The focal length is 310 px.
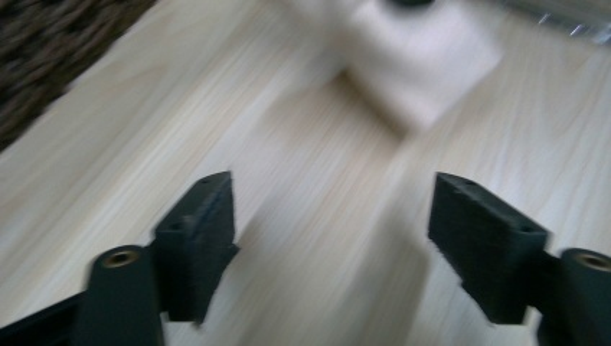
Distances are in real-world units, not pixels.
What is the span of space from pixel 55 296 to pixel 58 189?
4.1 cm

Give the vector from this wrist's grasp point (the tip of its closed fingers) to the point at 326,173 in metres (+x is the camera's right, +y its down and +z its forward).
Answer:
(-0.001, -0.007, 0.009)

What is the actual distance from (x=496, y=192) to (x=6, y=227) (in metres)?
0.183

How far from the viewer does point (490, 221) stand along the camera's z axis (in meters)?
0.069

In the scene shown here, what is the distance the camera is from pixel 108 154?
0.127 meters

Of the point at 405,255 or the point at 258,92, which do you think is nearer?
the point at 405,255

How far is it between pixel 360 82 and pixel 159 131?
9.0 cm

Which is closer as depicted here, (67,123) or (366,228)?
(366,228)

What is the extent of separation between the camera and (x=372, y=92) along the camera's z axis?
0.132m

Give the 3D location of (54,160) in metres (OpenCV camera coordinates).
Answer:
(-0.102, -0.005, 0.126)

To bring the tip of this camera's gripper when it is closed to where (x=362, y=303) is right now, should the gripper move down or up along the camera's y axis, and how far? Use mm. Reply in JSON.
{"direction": "down", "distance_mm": 35}

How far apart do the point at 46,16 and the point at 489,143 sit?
184 millimetres

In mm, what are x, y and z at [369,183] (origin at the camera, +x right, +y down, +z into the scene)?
(25, 4, 121)

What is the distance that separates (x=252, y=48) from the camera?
0.151m

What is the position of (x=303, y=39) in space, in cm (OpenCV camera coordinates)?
(-0.1, -6.6, 15.3)

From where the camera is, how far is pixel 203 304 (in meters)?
0.071

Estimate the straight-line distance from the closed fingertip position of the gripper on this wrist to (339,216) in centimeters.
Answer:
0.9

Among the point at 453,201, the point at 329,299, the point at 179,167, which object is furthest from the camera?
the point at 179,167

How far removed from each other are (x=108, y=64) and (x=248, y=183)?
0.310ft

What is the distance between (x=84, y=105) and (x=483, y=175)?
0.561 ft

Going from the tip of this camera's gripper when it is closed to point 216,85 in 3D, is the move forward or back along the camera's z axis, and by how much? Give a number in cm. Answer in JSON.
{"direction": "forward", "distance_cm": 2.8}

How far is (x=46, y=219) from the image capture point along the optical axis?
0.116 m

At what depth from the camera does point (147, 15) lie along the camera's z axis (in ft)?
0.529

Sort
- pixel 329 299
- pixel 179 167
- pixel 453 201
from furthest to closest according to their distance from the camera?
1. pixel 179 167
2. pixel 329 299
3. pixel 453 201

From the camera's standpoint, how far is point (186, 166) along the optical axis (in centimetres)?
12.5

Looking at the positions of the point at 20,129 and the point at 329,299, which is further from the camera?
the point at 20,129

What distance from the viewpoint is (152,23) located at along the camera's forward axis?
159mm
